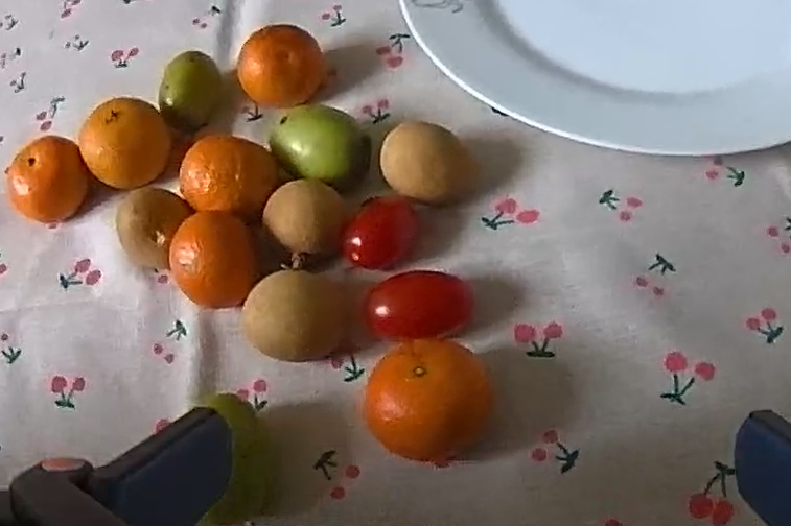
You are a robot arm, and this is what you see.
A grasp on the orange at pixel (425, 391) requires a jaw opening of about 34 millimeters.
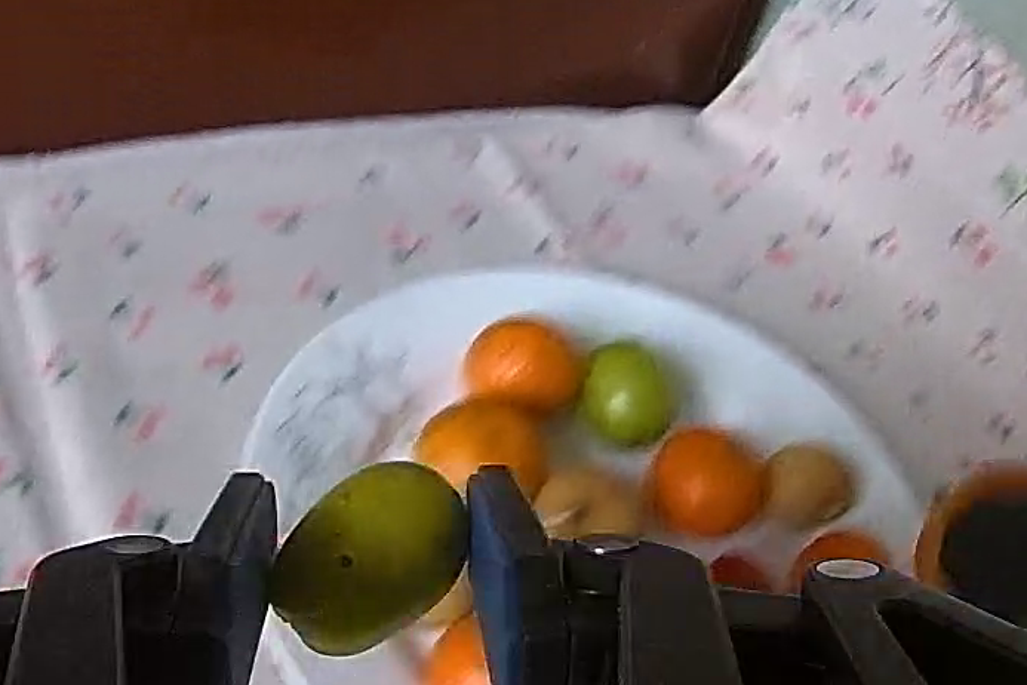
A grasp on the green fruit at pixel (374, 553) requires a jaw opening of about 28 millimeters.
